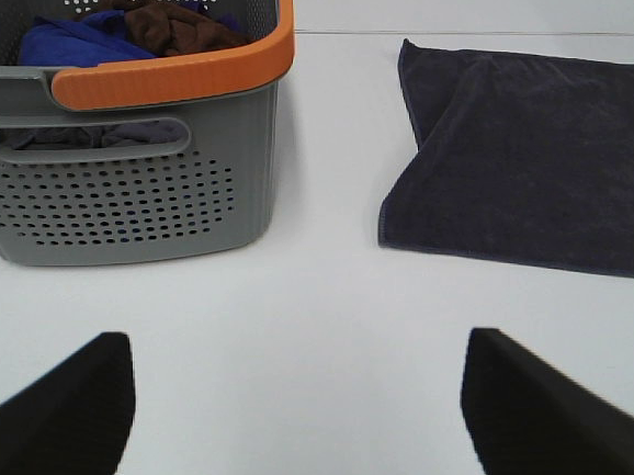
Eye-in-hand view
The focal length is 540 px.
does the basket at (191,195) fall within 400 millimetres of gripper tips
Reply YES or NO.

YES.

